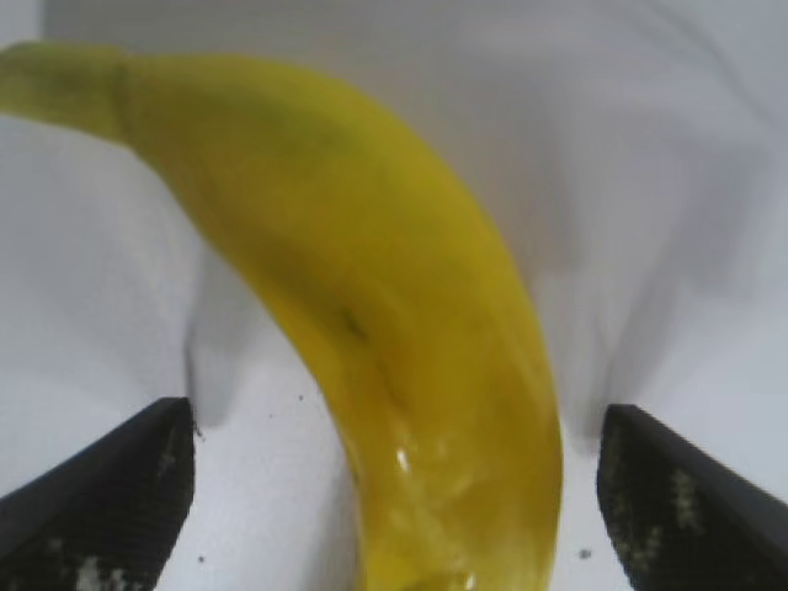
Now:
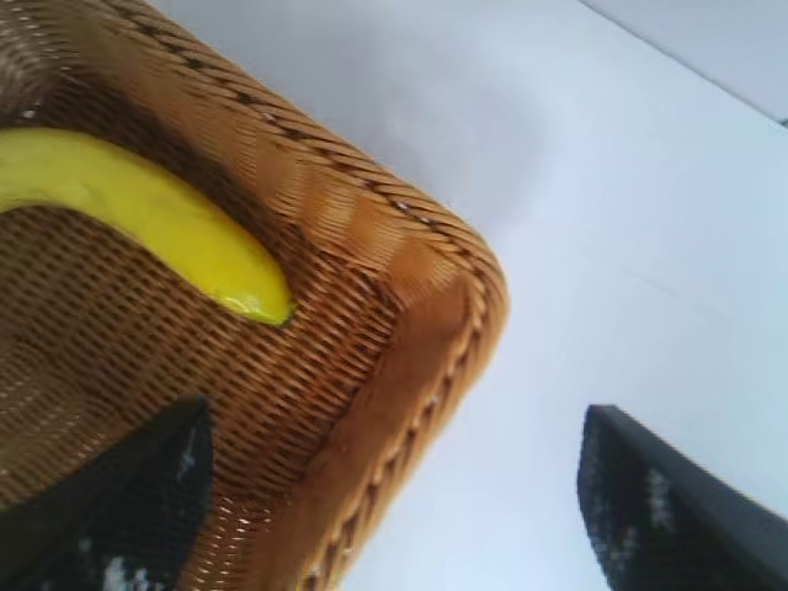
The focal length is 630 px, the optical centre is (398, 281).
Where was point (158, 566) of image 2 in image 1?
on the gripper
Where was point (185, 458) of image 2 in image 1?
on the gripper
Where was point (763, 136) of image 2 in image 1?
out of view
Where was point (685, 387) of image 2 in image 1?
out of view
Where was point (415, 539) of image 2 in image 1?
out of view
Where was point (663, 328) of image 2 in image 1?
out of view
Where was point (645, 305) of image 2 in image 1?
out of view
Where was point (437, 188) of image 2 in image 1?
out of view
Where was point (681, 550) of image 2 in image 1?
on the gripper
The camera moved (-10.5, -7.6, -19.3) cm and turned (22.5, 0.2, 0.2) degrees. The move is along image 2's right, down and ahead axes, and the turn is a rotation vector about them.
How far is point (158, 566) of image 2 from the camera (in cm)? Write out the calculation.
Match in image 1: it moves with the camera, so can't triangulate
Depth ~ 9.8 cm
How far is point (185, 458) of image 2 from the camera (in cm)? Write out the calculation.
Match in image 1: it moves with the camera, so can't triangulate
Depth ~ 10.5 cm
